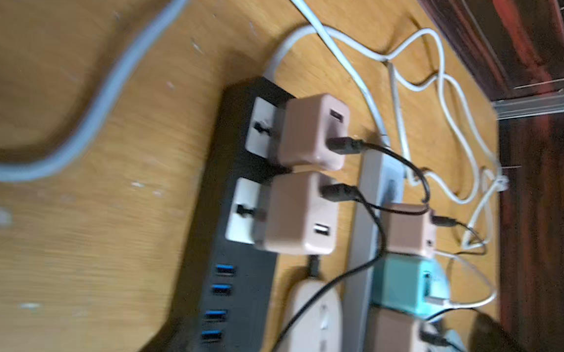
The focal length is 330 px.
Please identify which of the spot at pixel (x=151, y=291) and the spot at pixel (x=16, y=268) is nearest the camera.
spot at pixel (x=16, y=268)
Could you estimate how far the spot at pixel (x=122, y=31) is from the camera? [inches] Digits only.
7.3
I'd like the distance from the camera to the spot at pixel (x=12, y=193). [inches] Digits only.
6.3
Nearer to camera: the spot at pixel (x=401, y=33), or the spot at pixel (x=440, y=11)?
spot at pixel (x=401, y=33)
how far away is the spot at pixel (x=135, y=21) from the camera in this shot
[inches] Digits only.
7.5
